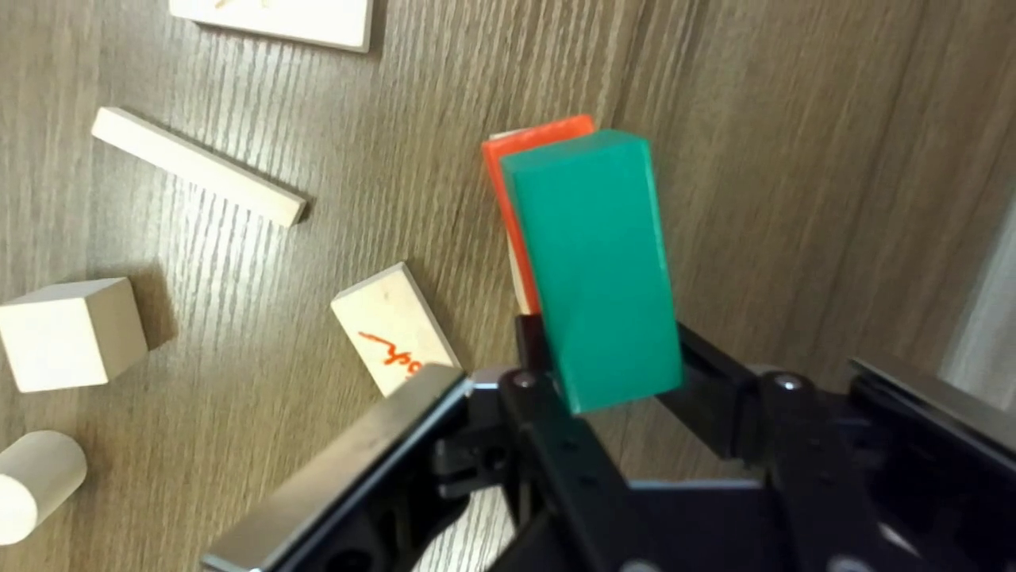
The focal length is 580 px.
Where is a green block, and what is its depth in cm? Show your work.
Position in the image: (580, 185)
Edges: (537, 286), (664, 253)
Size in pixels = √((664 − 537)² + (286 − 253)²) = 131 px
Physical size ≈ 3.0 cm
Depth = focal length × physical size ÷ size in pixels = 580 × 3.0 ÷ 131 = 13.3 cm
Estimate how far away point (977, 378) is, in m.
0.25
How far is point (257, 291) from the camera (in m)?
0.22
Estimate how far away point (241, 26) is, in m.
0.18
